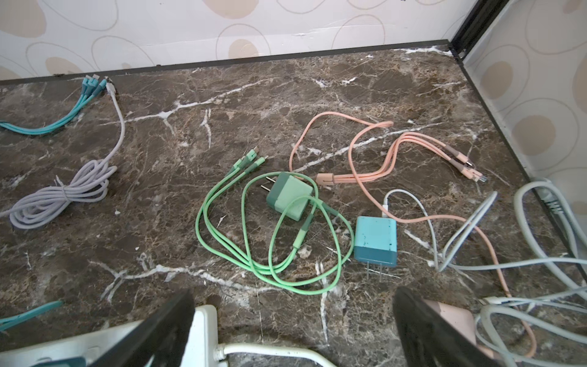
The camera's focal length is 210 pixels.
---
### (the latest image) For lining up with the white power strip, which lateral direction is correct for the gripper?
left

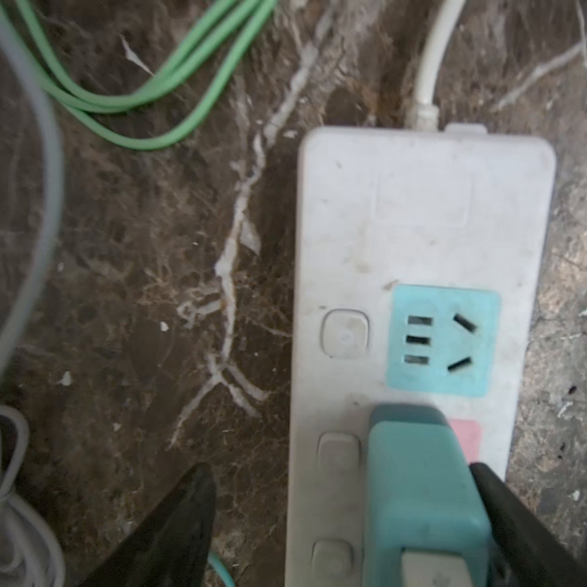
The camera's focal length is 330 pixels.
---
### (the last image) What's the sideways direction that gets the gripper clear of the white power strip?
left

